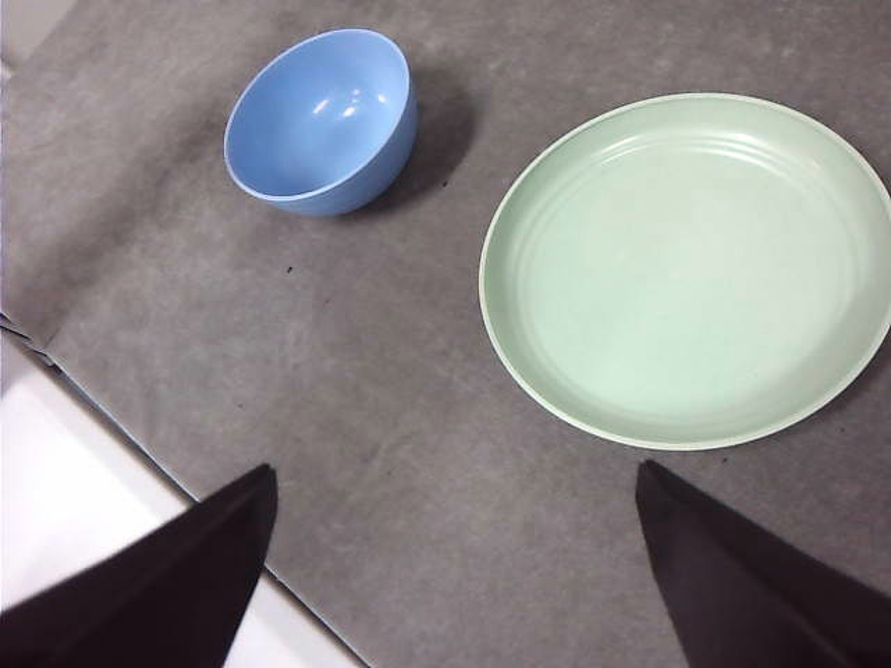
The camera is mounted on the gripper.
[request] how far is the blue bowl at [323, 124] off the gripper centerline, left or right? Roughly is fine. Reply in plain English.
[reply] Probably 100 millimetres left.
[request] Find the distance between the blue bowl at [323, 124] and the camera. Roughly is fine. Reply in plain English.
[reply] Maybe 473 millimetres.
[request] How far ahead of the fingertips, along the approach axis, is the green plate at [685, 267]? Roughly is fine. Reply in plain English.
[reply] 221 millimetres from the fingertips.
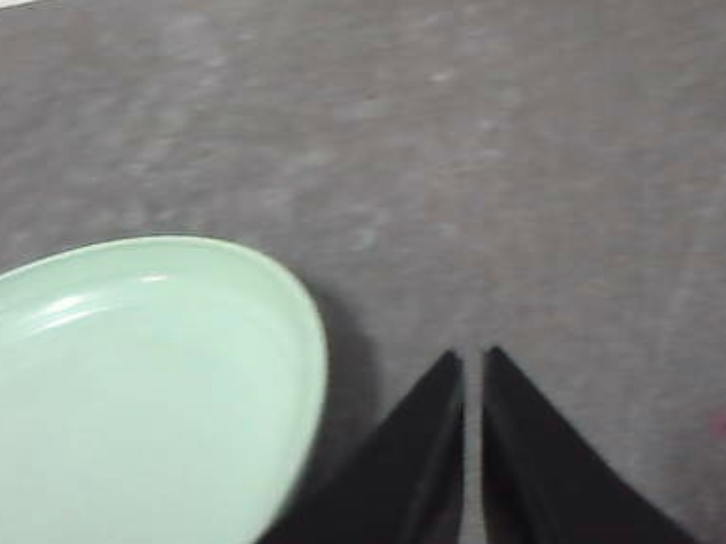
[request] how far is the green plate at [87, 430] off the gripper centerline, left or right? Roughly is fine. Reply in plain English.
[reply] Probably 131 millimetres left.
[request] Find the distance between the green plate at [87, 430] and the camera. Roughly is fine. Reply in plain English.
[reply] Maybe 292 millimetres.
